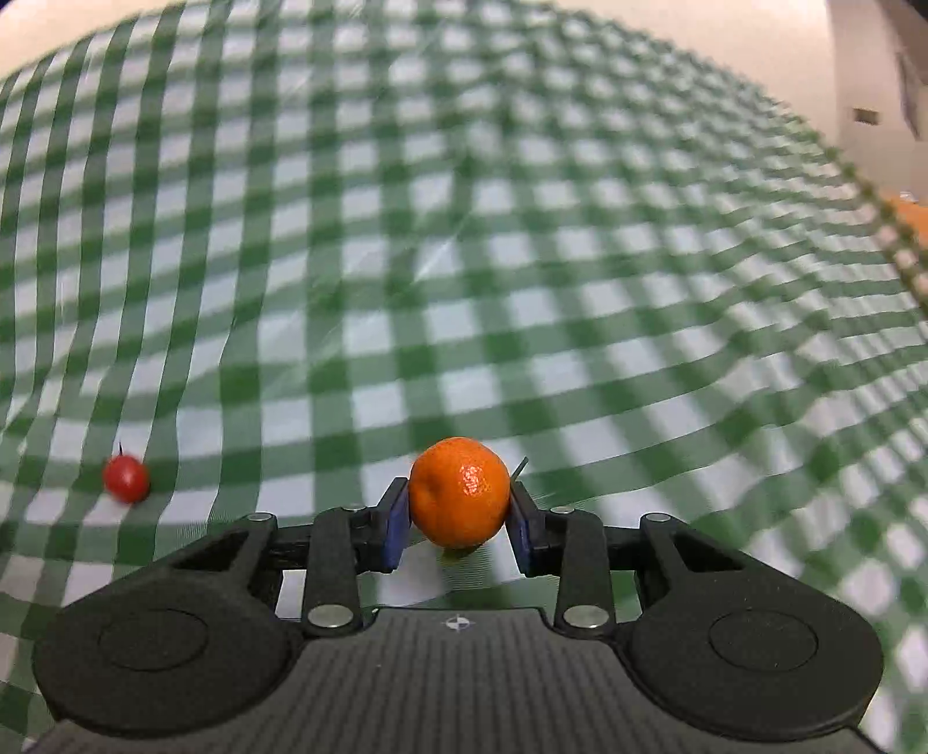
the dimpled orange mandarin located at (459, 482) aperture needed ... 3 centimetres
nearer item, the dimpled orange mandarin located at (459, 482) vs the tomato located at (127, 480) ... the dimpled orange mandarin
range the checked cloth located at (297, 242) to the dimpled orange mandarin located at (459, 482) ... 26 centimetres
